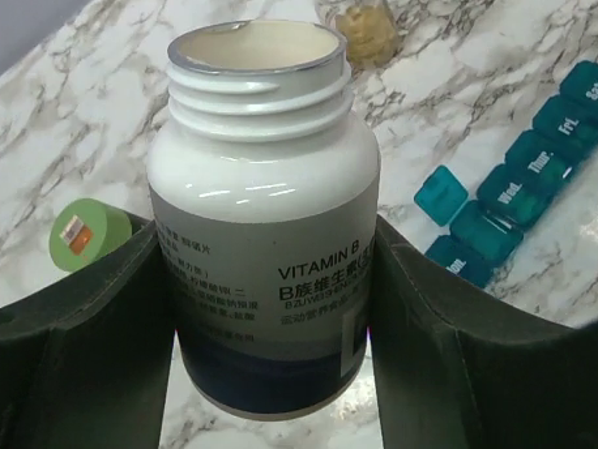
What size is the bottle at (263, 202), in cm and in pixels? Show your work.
Real size ~ 9.2 cm
Endpoints: (263, 21), (263, 419)
Size in pixels = 419 - 21 = 398 px
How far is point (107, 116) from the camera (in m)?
0.519
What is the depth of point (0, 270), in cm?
50.2
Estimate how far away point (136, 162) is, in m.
0.480
